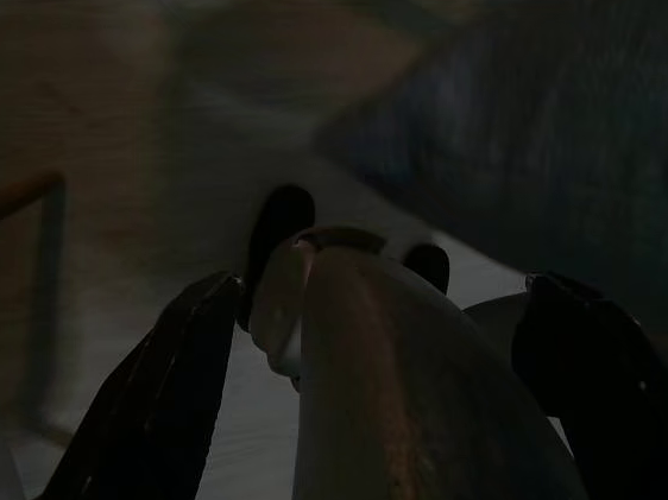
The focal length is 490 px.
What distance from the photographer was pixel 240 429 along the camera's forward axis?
2.116ft

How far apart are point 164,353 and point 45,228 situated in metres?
0.572

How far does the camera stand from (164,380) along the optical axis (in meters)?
0.074

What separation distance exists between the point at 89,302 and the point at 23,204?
0.431ft

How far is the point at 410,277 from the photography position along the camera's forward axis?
0.163 m

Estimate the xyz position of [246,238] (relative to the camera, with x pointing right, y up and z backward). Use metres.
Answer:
(-0.109, 0.015, -0.610)

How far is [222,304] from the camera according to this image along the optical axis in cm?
10.1

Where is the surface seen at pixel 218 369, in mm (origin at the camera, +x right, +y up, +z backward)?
(-23, -24, -99)

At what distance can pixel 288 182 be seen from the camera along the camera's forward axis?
605 millimetres

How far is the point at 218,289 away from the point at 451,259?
1.931ft

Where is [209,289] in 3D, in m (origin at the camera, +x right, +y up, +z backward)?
(-0.024, -0.008, -0.095)

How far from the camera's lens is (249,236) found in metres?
0.611

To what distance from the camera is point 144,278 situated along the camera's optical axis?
59.5 centimetres

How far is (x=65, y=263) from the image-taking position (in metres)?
0.573

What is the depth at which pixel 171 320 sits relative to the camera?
0.084 metres
